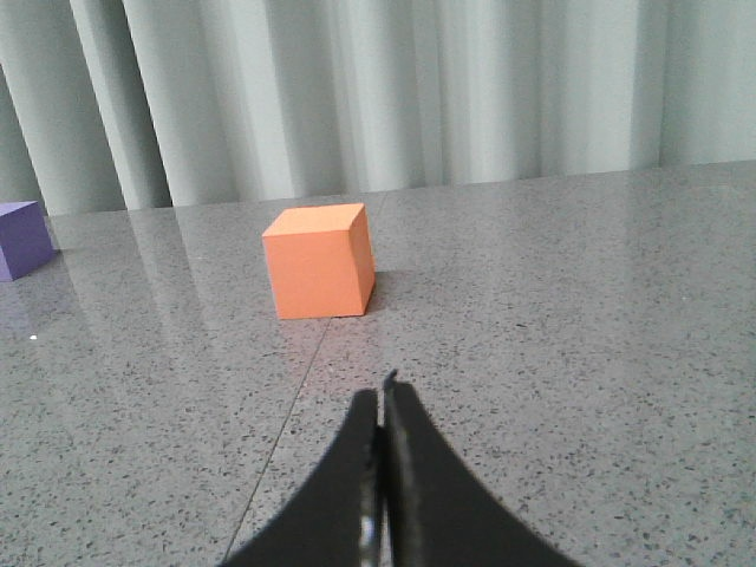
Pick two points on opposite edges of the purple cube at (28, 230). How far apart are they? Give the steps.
Real size: about 6.8 cm
Opposite edges: (28, 201), (28, 273)
Apparent size = 273 - 201 = 72 px
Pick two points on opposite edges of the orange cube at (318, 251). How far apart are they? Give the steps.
Real size: about 8.4 cm
Opposite edges: (314, 205), (324, 317)
Apparent size = sqrt((324 - 314)^2 + (317 - 205)^2) = 112 px
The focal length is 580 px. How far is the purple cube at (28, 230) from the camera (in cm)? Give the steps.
Distance = focal length * real size / apparent size = 580 * 6.8 / 72 = 54.8 cm
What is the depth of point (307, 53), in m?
0.675
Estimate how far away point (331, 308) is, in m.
0.396
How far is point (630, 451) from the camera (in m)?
0.246
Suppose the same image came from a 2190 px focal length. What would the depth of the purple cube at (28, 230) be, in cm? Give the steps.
Distance = focal length * real size / apparent size = 2190 * 6.8 / 72 = 206.8 cm
